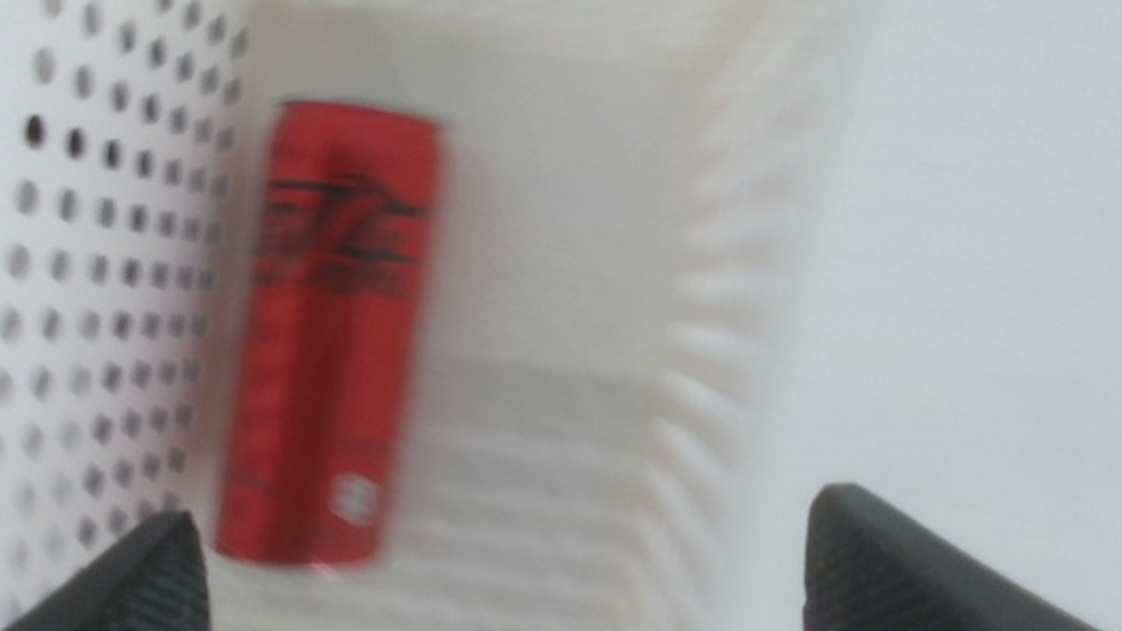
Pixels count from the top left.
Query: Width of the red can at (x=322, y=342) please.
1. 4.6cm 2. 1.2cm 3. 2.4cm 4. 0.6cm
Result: 1. 4.6cm
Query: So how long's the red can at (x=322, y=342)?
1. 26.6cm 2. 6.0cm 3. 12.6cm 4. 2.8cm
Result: 3. 12.6cm
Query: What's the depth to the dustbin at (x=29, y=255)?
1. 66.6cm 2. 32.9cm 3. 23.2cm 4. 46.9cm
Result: 3. 23.2cm
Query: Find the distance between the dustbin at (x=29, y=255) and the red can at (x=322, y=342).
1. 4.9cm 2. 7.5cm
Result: 2. 7.5cm
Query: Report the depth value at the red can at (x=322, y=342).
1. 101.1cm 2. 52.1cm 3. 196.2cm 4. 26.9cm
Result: 4. 26.9cm
